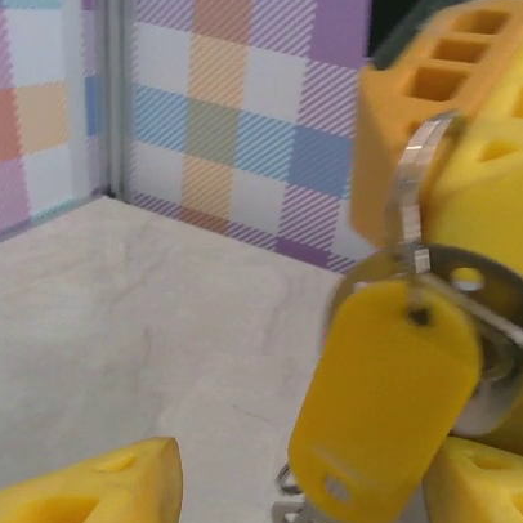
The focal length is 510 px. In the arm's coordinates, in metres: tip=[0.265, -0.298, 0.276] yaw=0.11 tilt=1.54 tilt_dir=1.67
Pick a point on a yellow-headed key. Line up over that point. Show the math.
Yellow-headed key: at (396, 379)
Spot straight below the gripper: (302, 466)
Offset right in the picture: about 0.009 m
Offset up in the picture: about -0.010 m, after correcting for the viewing angle (in raw pixels, the point is above the landing spot)
Picture right, in the arm's axes = (cos(yaw), sin(yaw)) = (cos(0.11), sin(0.11)) = (0.994, 0.110)
Picture up, in the arm's axes = (-sin(yaw), cos(yaw)) = (-0.110, 0.994)
Move = offset right * picture right + offset up * picture up = 0.009 * (0.994, 0.110) + (-0.010) * (-0.110, 0.994) = (0.010, -0.009) m
Goal = tip + move = (0.265, -0.298) + (0.010, -0.009) = (0.275, -0.307) m
Length of the move = sqrt(0.010^2 + (-0.009)^2) = 0.013 m
Lined up to begin with (within 0.02 m)? 0.013 < 0.02, so yes
